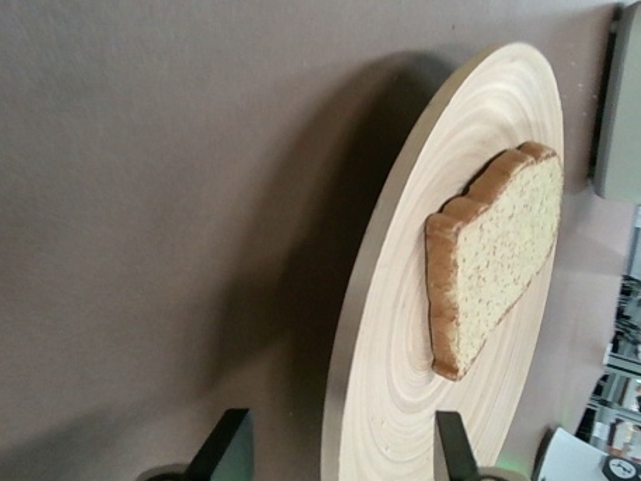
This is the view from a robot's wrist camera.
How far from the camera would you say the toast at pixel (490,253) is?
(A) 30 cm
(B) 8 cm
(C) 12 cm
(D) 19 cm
A
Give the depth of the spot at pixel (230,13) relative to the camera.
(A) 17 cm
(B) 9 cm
A
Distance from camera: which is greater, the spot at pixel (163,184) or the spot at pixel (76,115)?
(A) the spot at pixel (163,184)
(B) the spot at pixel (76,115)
A
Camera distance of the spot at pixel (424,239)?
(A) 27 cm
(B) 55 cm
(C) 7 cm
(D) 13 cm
A
